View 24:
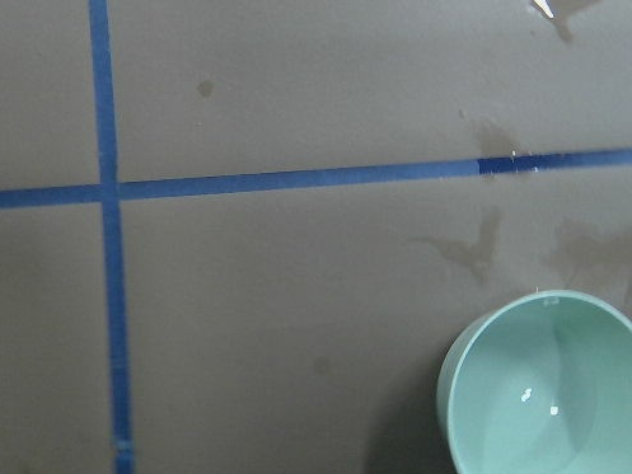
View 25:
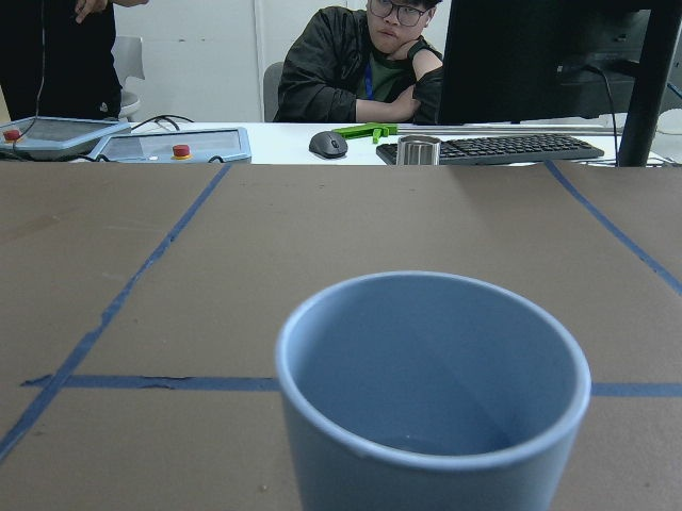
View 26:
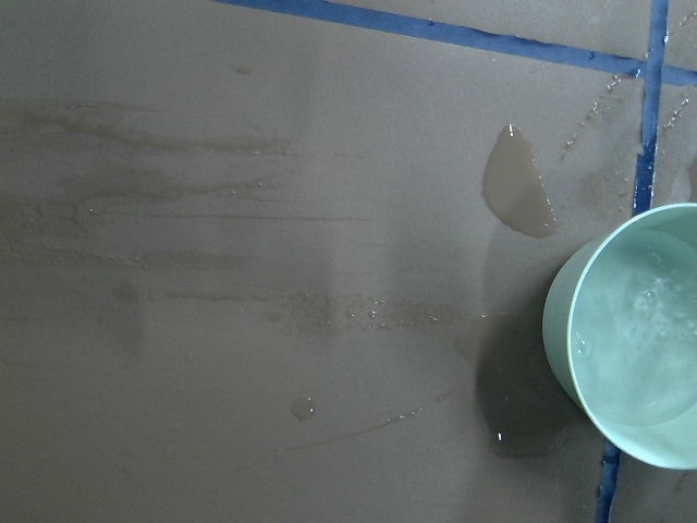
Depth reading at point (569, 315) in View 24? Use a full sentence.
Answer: By my estimate, point (569, 315) in View 24 is 344 mm from the camera.
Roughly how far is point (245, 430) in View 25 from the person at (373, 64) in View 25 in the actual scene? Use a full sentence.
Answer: The person at (373, 64) in View 25 lies at a distance from point (245, 430) in View 25 of about 1245 mm.
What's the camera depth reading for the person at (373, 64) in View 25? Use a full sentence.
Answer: The person at (373, 64) in View 25 is at a depth of 1326 mm.
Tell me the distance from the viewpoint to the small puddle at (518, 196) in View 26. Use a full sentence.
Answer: The small puddle at (518, 196) in View 26 has a depth from the camera of 267 mm.
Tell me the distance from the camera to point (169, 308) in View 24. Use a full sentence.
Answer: The camera sees point (169, 308) in View 24 at a depth of 318 mm.
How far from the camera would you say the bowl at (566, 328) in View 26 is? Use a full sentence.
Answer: The distance from the camera to the bowl at (566, 328) in View 26 comes out to 227 mm.
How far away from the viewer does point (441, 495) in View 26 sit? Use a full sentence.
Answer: Point (441, 495) in View 26 lies at roughly 261 mm from the camera.
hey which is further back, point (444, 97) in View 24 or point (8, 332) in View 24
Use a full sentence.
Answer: Between point (8, 332) in View 24 and point (444, 97) in View 24, the one that lies farther from the camera is point (444, 97) in View 24.
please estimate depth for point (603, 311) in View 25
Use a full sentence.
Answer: Point (603, 311) in View 25 lies at roughly 336 mm from the camera.
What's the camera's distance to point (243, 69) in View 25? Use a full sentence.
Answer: From where the picture was taken, point (243, 69) in View 25 is about 2366 mm away.
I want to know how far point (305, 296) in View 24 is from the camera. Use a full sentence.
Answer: From where the picture was taken, point (305, 296) in View 24 is about 331 mm away.
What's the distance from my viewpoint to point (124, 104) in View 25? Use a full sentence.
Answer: From where the picture was taken, point (124, 104) in View 25 is about 1729 mm away.
